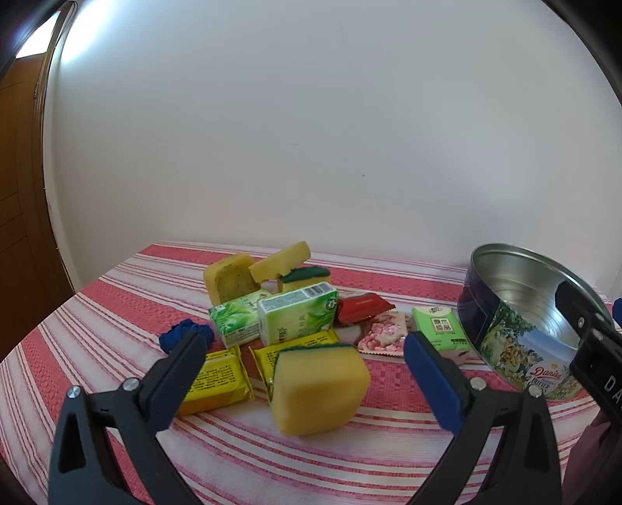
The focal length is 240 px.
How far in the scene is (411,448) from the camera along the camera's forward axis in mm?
125

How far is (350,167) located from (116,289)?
44.1cm

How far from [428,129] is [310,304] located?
0.32 metres

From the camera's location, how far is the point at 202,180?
0.43 meters

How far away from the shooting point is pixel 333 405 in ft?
0.41

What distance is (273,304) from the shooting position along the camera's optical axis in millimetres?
204

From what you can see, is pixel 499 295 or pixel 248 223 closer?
pixel 499 295

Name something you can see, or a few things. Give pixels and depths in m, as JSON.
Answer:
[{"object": "pink packet", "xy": [383, 338], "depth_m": 0.217}, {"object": "yellow sponge", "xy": [319, 392], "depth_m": 0.116}, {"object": "worktop", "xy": [116, 295], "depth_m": 0.298}, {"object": "red wrapper", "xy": [359, 308], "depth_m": 0.224}, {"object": "small green tissue pack", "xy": [437, 328], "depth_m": 0.210}]

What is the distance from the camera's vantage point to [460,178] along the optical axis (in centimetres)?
30.2

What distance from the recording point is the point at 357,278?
0.35 m

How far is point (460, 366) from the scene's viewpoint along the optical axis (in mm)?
189

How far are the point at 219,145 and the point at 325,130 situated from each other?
205 mm

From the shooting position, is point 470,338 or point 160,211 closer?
point 470,338

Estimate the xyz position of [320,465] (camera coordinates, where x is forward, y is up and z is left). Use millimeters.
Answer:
(121, -135, -9)

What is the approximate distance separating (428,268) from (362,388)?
12.12 inches

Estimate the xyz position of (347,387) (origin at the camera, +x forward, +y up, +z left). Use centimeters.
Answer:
(12.0, -6.7, -2.2)

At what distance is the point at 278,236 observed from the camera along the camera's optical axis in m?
0.44

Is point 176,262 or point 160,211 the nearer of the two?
point 176,262
